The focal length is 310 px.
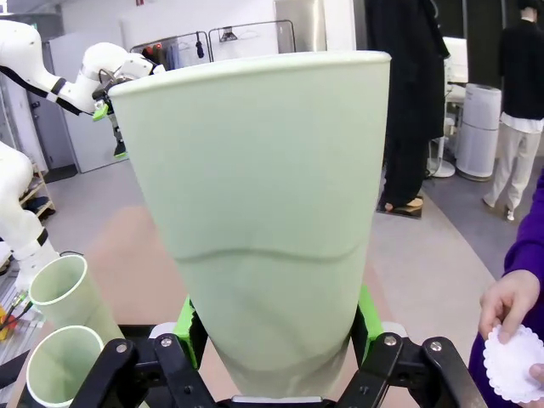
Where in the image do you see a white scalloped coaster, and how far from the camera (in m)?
(514, 363), 0.225 m

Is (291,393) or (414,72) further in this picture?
(414,72)

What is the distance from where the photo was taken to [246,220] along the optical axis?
0.068 m

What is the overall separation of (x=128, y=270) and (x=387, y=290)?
131.7 centimetres

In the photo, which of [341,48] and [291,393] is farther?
[341,48]

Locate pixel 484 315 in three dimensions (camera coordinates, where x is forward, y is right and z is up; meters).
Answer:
(0.282, 0.236, -0.118)

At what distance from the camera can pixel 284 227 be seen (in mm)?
69

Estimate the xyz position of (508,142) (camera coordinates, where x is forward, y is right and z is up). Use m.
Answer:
(1.677, 1.614, 0.485)

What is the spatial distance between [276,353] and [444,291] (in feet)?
5.286

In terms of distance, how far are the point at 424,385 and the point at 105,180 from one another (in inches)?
152.52

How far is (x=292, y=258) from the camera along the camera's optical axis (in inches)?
2.95

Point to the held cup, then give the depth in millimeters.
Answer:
(264, 230), 70 millimeters

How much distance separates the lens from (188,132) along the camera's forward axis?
0.185 feet

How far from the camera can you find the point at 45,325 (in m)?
0.412

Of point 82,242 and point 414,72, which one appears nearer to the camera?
point 414,72

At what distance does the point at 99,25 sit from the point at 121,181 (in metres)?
2.102

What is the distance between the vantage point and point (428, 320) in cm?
128.0

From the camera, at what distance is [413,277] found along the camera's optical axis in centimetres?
153.2

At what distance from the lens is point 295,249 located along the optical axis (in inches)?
2.89
